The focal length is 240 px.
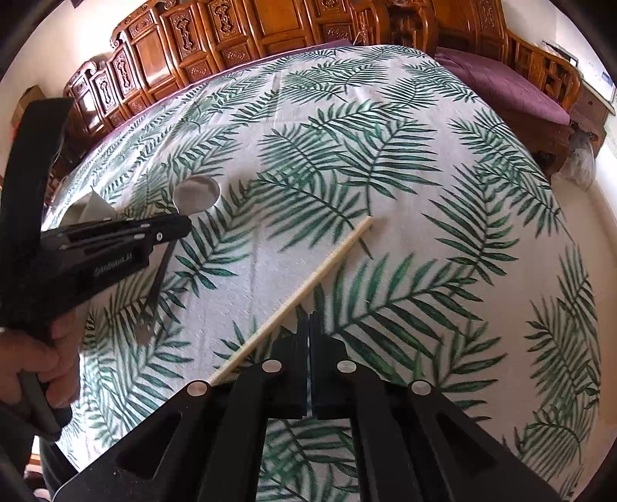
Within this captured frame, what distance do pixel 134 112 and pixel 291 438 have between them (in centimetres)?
168.8

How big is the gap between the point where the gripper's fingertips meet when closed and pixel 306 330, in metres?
0.021

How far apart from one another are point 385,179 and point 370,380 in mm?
150

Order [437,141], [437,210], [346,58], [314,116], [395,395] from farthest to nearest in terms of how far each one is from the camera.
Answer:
[346,58], [314,116], [437,141], [437,210], [395,395]

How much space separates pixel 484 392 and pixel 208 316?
0.186 meters

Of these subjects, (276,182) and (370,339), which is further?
(276,182)

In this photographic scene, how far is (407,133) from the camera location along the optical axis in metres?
0.193

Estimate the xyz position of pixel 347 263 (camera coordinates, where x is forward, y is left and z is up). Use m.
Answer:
(0.149, -0.025, -0.001)

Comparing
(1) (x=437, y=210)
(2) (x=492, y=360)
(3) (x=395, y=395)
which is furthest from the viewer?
(1) (x=437, y=210)

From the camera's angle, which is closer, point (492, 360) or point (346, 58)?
point (492, 360)

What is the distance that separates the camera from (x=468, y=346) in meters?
0.109

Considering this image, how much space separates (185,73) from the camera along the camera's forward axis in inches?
32.47

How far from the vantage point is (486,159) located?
0.163m

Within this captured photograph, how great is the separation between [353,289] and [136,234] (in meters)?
0.135

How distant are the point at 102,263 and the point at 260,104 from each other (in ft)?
0.982

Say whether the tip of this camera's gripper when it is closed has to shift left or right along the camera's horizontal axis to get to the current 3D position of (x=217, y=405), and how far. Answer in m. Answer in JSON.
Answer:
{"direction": "left", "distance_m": 0.032}

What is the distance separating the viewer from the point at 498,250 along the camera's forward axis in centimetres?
12.8

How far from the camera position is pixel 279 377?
0.077m

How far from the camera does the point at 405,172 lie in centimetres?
17.2

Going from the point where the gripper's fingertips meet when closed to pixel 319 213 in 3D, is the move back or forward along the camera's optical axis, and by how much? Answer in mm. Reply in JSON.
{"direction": "forward", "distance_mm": 41}

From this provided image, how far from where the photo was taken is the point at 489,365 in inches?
3.93

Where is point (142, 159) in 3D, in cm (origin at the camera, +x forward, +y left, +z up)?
(30.4, 28.0, 17.1)

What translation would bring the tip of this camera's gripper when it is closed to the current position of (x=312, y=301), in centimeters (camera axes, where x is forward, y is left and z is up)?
(1.4, -0.2, 1.2)

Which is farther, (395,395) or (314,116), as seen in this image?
(314,116)

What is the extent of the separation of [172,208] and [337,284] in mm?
187

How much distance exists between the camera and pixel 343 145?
0.659 feet

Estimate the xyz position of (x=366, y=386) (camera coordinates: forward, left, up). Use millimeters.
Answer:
(70, -20, -42)
